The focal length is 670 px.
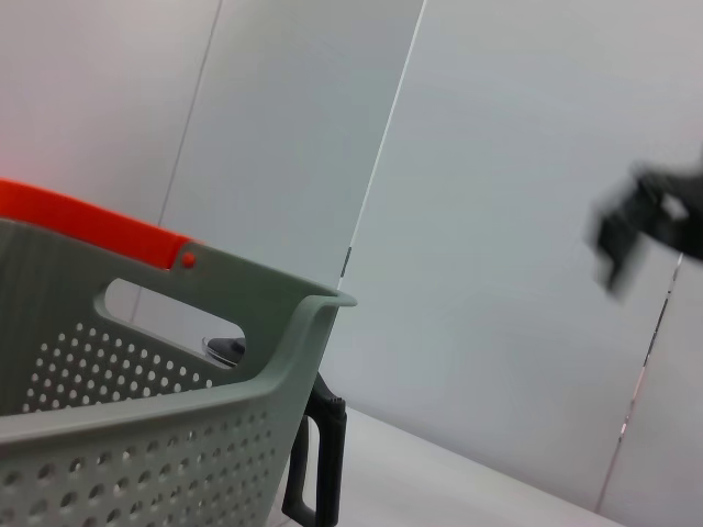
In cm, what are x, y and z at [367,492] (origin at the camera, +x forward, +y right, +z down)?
(62.4, 2.1, 20.9)

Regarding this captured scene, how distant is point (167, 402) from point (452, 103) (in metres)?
0.74

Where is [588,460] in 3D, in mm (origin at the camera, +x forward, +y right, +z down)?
(788, 284, 225)

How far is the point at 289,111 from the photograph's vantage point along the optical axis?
84.6cm

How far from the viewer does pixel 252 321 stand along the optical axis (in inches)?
14.71

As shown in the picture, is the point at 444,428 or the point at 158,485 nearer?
the point at 158,485

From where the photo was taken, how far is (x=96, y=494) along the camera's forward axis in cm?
19.8

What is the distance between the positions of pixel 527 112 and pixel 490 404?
0.37 meters

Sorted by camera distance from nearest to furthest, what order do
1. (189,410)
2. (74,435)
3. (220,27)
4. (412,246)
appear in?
(74,435) < (189,410) < (220,27) < (412,246)

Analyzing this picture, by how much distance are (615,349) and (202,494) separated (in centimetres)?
64.5

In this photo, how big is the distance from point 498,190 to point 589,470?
0.35 m

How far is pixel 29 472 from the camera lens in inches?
6.79

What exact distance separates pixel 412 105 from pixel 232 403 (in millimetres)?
724

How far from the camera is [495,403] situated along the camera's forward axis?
0.83 meters

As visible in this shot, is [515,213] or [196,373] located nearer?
[196,373]

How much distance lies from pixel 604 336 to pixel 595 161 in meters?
0.21

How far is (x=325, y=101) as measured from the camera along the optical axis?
86.2cm

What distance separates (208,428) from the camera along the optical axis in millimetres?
242

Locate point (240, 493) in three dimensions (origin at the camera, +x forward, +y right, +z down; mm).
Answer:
(284, -44, 95)

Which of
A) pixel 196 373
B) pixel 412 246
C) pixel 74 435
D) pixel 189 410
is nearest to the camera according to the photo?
pixel 74 435

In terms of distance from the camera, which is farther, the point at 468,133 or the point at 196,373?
the point at 468,133

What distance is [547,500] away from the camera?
0.75 metres

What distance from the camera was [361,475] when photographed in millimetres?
662
